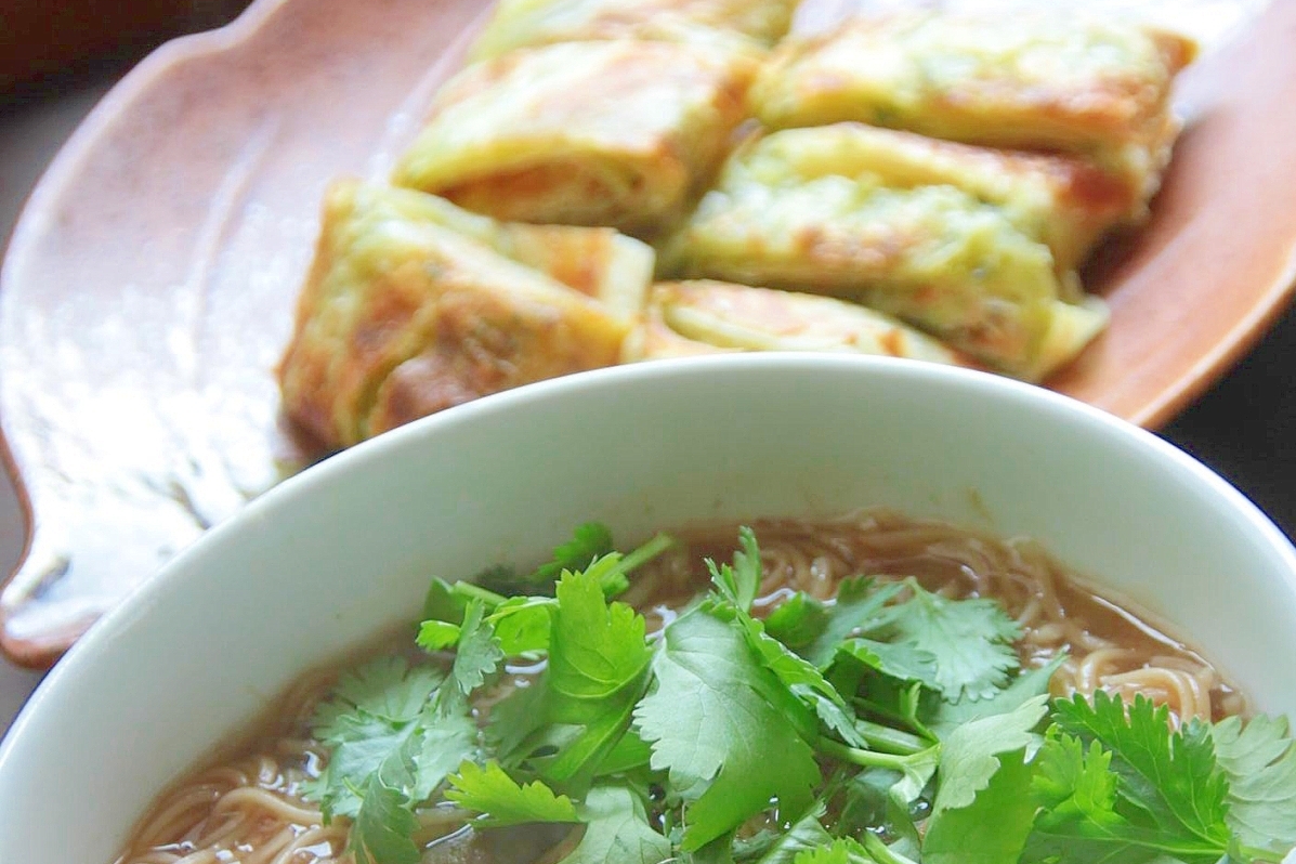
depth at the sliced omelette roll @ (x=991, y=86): 482mm
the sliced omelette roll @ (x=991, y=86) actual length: 62mm
